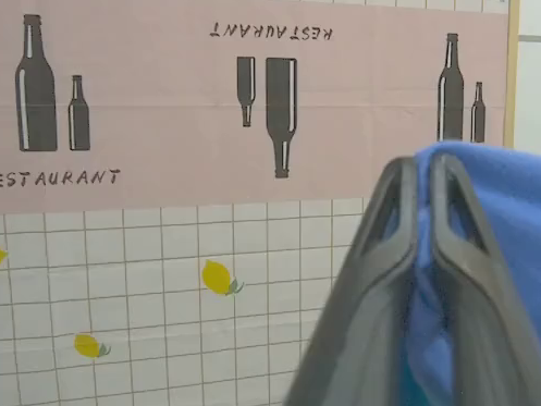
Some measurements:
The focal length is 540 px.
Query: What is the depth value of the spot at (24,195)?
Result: Around 80.7 centimetres
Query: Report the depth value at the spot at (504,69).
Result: Around 80.4 centimetres
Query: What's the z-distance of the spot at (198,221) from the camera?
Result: Around 83.2 centimetres
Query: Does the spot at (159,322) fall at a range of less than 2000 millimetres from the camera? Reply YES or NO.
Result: YES
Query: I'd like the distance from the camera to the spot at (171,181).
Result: Around 81.5 centimetres
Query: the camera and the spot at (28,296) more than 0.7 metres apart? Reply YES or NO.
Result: YES
